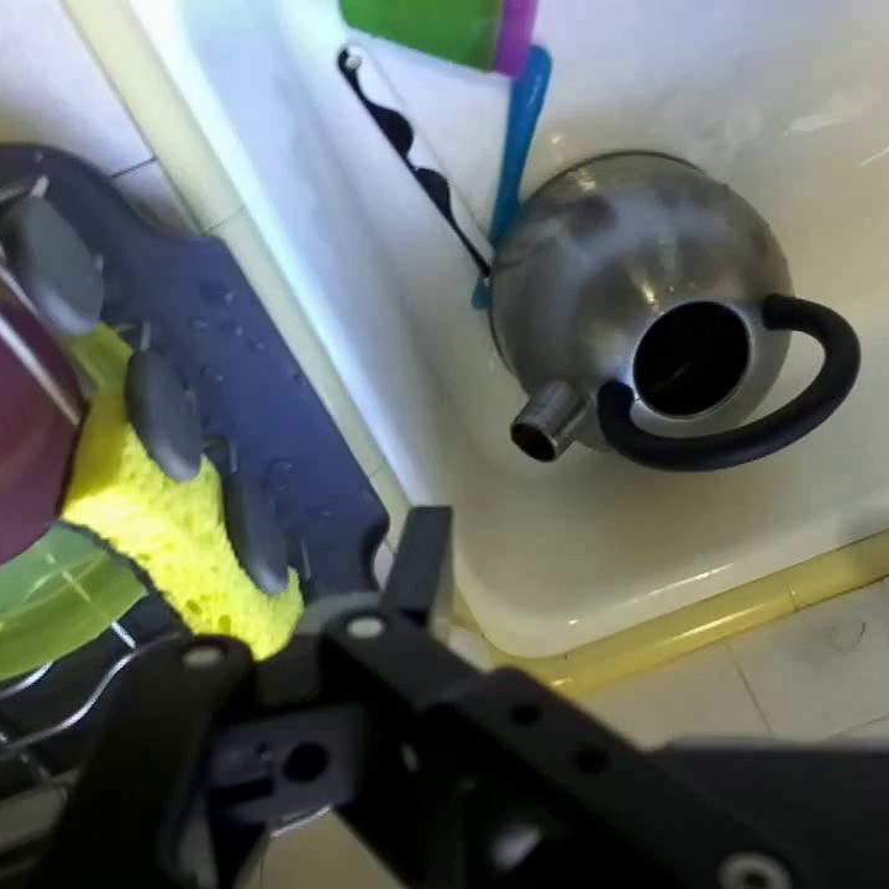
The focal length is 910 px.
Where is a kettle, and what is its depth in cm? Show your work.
Location: (645, 310)
Opposite edges: (490, 311), (834, 311)
Apparent size = 834 - 490 = 344 px
Physical size ≈ 21.2 cm
Distance = focal length × physical size / apparent size = 910 × 21.2 / 344 = 56.1 cm
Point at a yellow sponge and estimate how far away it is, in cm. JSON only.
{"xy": [156, 516], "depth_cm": 28.0}
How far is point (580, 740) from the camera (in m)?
0.09
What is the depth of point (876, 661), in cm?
54.3
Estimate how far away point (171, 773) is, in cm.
8.8
